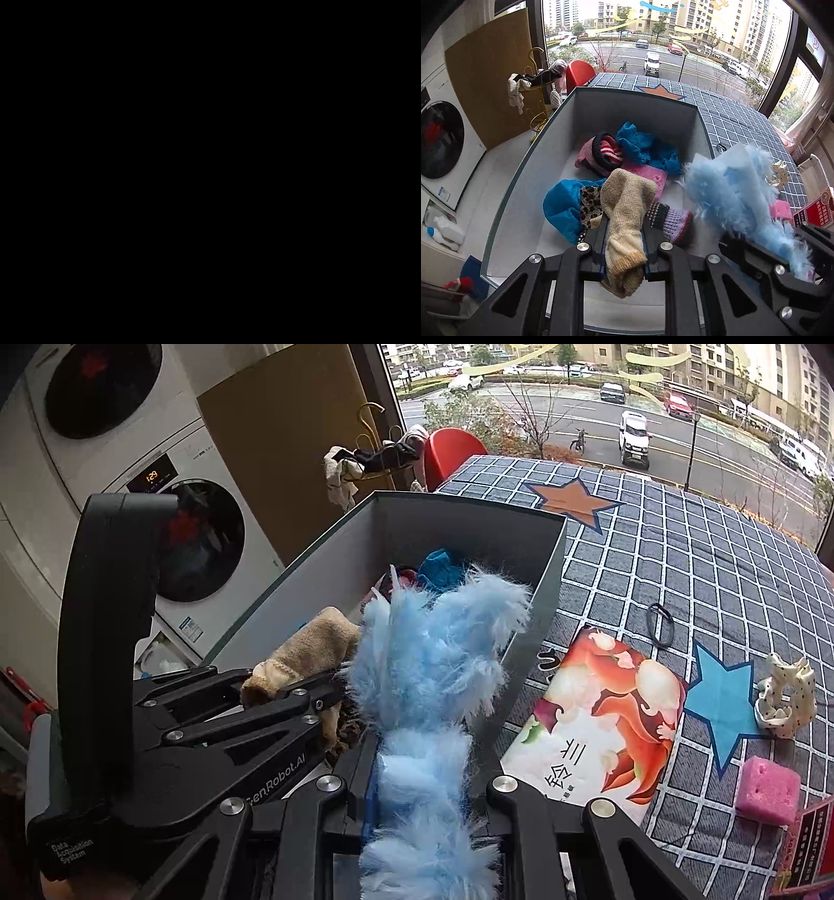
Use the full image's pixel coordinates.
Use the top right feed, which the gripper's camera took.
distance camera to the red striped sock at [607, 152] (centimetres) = 22
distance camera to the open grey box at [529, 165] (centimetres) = 15
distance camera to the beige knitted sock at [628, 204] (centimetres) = 9
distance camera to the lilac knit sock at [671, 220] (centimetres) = 17
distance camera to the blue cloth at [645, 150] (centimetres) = 24
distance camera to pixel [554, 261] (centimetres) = 7
